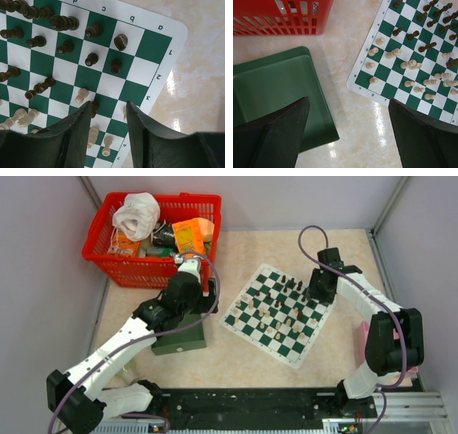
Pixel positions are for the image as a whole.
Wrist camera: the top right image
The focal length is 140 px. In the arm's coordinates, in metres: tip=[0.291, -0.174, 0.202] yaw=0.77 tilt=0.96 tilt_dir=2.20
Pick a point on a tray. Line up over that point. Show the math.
Tray: pixel (275, 84)
Spot straight below the gripper: (334, 98)
Offset right in the image ≈ -0.135 m
Offset up in the image ≈ 0.032 m
Image right, in the arm's axes = (cos(yaw), sin(yaw)) = (cos(0.77), sin(0.77)) = (0.718, 0.696)
Image up, in the arm's axes = (-sin(yaw), cos(yaw)) = (-0.696, 0.718)
Move = offset right × image right + offset up × image up = -0.135 × (0.718, 0.696) + 0.032 × (-0.696, 0.718) = (-0.119, -0.071) m
New position = tip + move = (0.291, -0.174) + (-0.119, -0.071) = (0.172, -0.245) m
Distance to move = √((-0.119)² + (-0.071)²) = 0.139 m
Lined up before moving (within 0.02 m)? 0.139 ≥ 0.02, so no
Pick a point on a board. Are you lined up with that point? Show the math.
Board: pixel (382, 71)
Spot straight below the gripper: (334, 98)
Offset right in the image ≈ 0.122 m
Offset up in the image ≈ 0.067 m
Image right, in the arm's axes = (cos(yaw), sin(yaw)) = (cos(0.77), sin(0.77)) = (0.718, 0.696)
Image up, in the arm's axes = (-sin(yaw), cos(yaw)) = (-0.696, 0.718)
Move = offset right × image right + offset up × image up = 0.122 × (0.718, 0.696) + 0.067 × (-0.696, 0.718) = (0.041, 0.133) m
New position = tip + move = (0.291, -0.174) + (0.041, 0.133) = (0.332, -0.041) m
Distance to move = √(0.041² + 0.133²) = 0.139 m
Lined up (within 0.02 m)? 0.139 ≥ 0.02, so no
